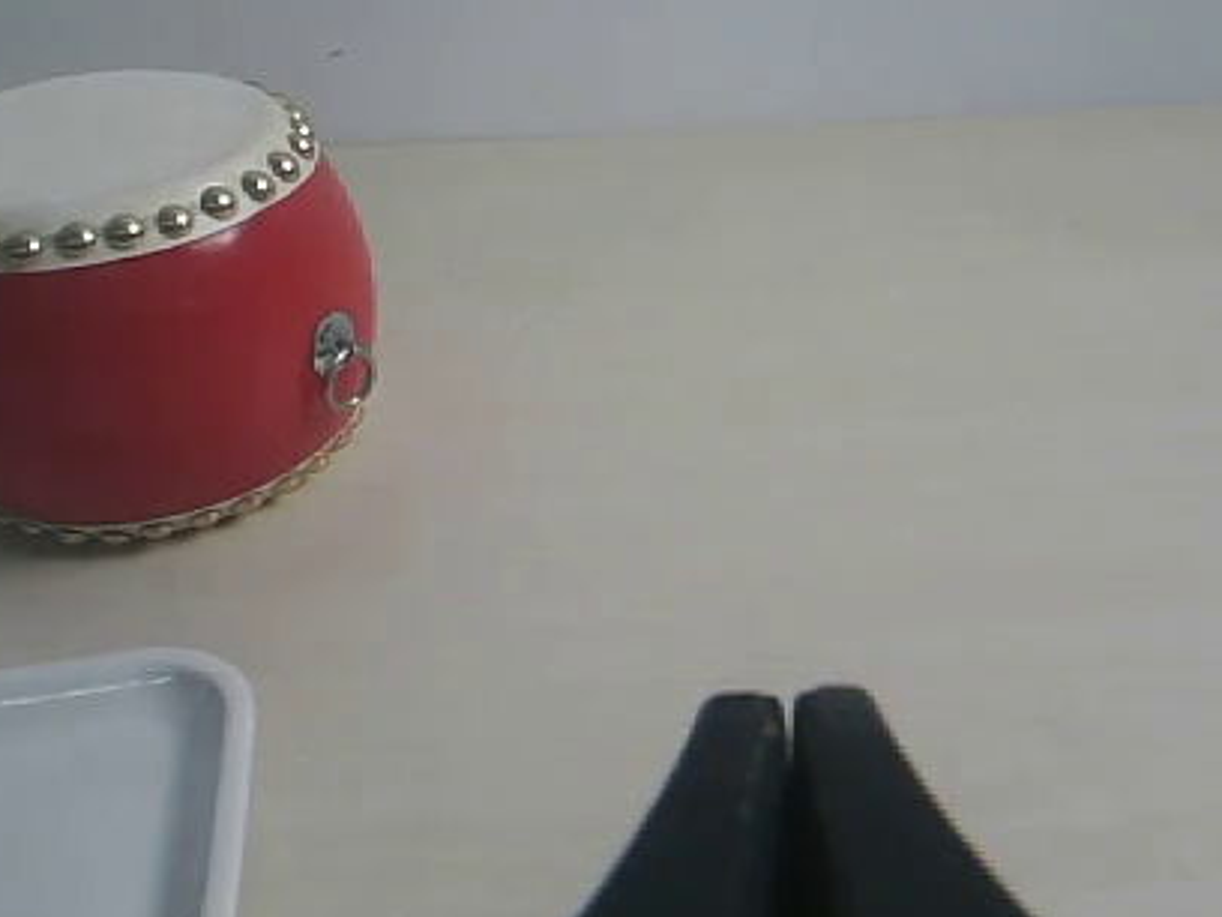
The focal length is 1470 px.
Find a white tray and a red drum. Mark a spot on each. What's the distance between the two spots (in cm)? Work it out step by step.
White tray: at (28, 831), depth ≈ 34.5 cm
Red drum: at (115, 268), depth ≈ 38.3 cm
Difference across the image ≈ 13.4 cm
Depth difference = 38.3 − 34.5 = 3.8 cm
Straight-line distance = √(difference across the image² + depth difference²) = √(13.4² + 3.8²) = 13.9 cm
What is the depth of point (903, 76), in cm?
68.7
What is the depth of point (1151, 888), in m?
0.331
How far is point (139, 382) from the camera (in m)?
0.395
